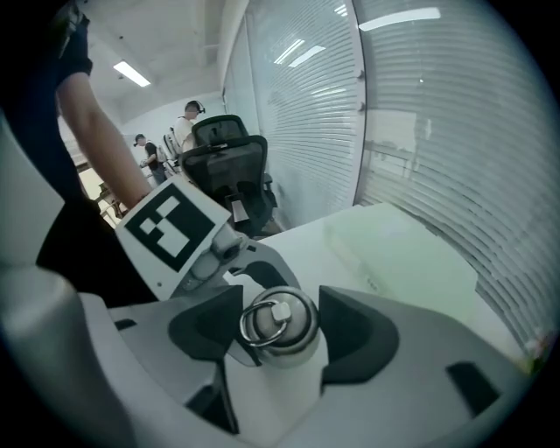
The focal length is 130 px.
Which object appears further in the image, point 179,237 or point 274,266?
point 274,266

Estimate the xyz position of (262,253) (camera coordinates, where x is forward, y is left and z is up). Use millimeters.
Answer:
(155, 21, -37)

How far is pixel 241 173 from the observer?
737 millimetres

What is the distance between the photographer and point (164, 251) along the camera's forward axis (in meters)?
0.075

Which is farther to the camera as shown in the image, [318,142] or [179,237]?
[318,142]

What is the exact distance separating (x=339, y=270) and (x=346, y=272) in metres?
0.014

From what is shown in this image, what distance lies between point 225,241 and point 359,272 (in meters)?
0.226

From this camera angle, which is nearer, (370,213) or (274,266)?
(274,266)

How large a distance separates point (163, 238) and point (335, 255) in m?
0.291

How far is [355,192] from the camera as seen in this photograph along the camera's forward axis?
453 mm

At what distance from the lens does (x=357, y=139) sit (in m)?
0.357

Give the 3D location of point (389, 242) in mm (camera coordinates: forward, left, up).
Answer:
(213, -214, -40)

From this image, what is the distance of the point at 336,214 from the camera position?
40.6 cm

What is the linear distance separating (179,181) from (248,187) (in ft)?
2.523

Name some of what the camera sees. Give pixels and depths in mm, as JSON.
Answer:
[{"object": "lid", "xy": [293, 337], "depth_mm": 71}]

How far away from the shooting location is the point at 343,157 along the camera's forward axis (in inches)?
17.88

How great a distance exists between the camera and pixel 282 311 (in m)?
0.080

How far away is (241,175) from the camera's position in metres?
0.749
